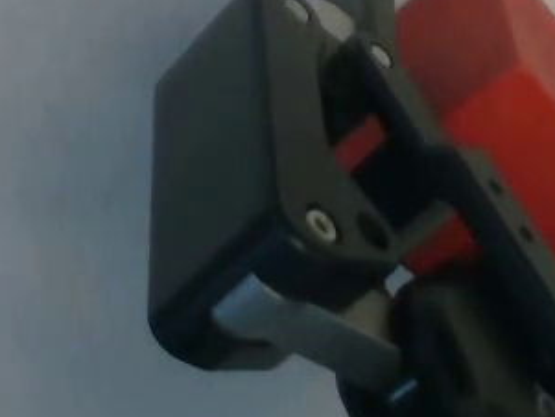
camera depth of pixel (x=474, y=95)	20.8 centimeters
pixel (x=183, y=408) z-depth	34.3 centimeters
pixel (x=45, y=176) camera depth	28.7 centimeters
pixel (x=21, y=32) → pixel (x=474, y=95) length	11.0 centimeters
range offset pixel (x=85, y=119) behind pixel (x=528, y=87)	6.9 centimeters
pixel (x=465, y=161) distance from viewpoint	17.0 centimeters
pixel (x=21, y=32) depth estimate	26.1 centimeters
